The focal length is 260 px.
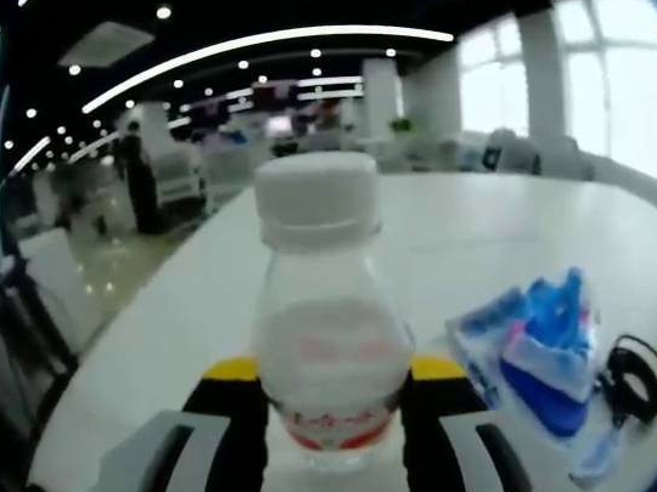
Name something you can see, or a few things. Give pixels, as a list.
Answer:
- clear plastic bottle (326,316)

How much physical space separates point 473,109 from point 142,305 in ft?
14.638

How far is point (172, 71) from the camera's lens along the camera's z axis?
11.053ft

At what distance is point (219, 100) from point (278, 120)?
0.847 m

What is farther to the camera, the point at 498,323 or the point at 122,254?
the point at 122,254

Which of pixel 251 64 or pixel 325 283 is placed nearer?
pixel 325 283

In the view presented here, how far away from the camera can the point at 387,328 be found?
0.240 feet

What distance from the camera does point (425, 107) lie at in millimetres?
4733

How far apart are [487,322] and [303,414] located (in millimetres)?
203

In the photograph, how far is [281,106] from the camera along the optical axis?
2.734m

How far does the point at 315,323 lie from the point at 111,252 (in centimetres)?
369.7

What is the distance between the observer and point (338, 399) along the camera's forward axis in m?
0.069

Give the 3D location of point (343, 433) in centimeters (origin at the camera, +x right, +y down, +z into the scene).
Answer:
(0.5, 6.9, 7.7)

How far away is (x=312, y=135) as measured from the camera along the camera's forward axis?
2.883 meters

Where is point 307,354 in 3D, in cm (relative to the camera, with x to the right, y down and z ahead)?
(-0.6, 3.1, 6.9)

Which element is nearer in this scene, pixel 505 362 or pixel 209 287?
pixel 505 362

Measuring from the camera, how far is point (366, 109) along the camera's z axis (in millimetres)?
4843

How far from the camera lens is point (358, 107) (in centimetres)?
519.8
